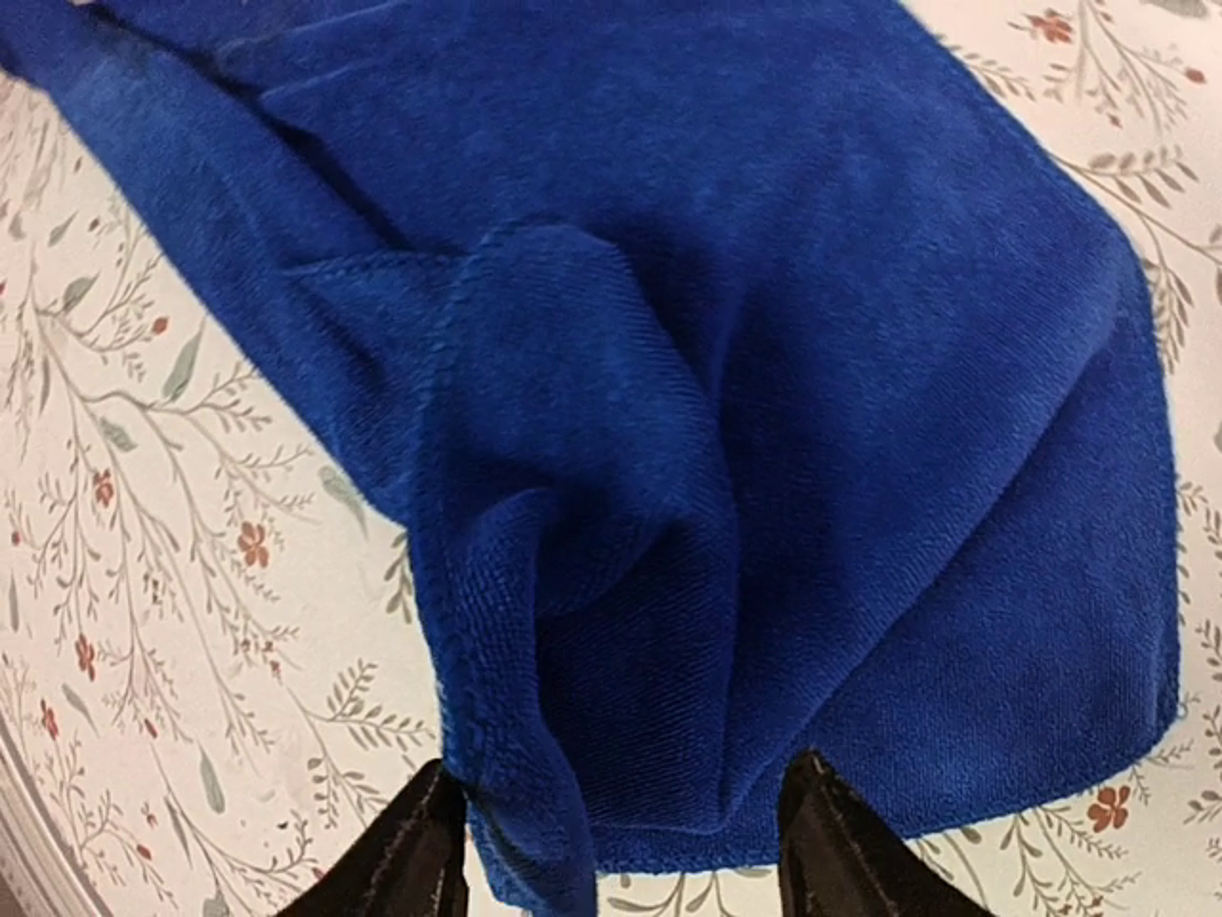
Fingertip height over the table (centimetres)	5.4
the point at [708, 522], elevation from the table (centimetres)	1.8
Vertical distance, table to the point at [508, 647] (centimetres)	5.2
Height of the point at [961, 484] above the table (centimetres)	1.7
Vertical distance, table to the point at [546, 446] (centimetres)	2.6
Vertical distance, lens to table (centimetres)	14.7
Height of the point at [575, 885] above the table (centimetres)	5.0
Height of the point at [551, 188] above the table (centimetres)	0.0
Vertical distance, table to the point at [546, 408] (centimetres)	2.6
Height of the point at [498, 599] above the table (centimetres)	4.9
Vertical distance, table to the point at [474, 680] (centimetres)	5.7
